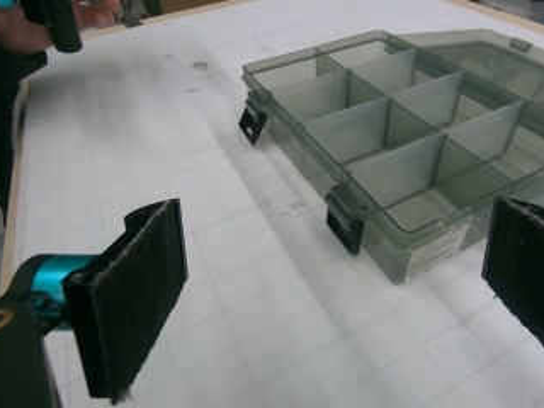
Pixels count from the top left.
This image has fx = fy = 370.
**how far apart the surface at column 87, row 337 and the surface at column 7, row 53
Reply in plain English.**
The surface at column 7, row 53 lies at a distance from the surface at column 87, row 337 of about 36 centimetres.

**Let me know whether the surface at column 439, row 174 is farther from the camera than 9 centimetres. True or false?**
true

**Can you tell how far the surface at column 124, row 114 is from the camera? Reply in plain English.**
The surface at column 124, row 114 sits 33 centimetres from the camera.

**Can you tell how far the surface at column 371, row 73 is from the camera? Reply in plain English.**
The camera is separated from the surface at column 371, row 73 by 27 centimetres.

